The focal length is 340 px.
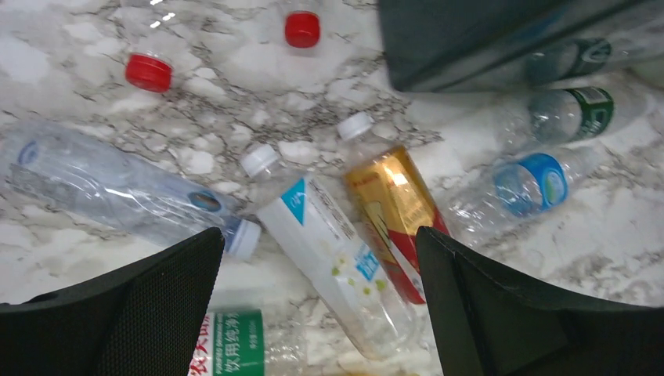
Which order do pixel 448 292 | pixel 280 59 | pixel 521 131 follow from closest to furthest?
1. pixel 448 292
2. pixel 280 59
3. pixel 521 131

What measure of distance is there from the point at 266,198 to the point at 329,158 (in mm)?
84

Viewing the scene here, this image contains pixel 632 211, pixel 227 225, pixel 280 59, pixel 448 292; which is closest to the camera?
pixel 448 292

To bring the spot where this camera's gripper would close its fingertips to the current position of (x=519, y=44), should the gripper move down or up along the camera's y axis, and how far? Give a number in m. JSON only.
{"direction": "up", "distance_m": 0.115}

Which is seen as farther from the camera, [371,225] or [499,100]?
[499,100]

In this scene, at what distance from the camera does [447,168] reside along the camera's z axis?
0.381 meters

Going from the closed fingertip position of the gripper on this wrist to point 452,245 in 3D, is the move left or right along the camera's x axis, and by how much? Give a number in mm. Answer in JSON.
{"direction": "right", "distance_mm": 48}

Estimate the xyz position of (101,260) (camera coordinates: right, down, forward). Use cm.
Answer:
(-19.4, 5.7, 27.9)

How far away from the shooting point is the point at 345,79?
0.346 meters

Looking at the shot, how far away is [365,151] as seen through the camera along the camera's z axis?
13.82 inches

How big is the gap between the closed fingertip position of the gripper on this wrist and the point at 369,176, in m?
0.149

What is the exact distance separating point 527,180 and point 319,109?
226 millimetres

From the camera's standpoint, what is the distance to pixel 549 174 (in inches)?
13.76

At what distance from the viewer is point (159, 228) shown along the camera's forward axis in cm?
29.3

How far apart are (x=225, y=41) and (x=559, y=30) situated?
0.866ft

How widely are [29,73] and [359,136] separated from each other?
0.923 ft

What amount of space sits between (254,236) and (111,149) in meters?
0.140

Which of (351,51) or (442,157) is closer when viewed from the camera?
(351,51)

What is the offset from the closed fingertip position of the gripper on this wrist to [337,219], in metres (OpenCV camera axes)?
(0.009, 0.004, 0.133)

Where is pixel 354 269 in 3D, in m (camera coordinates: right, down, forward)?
(0.016, 0.063, 0.279)

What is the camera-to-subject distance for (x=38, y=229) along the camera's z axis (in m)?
0.267

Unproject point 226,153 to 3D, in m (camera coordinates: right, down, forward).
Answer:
(-0.099, -0.036, 0.311)

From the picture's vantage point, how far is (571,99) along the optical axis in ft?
1.184

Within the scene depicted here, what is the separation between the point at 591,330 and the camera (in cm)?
5.0

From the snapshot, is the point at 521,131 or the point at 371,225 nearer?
the point at 371,225

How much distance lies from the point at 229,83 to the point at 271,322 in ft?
0.744

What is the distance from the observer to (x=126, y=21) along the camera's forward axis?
0.945ft
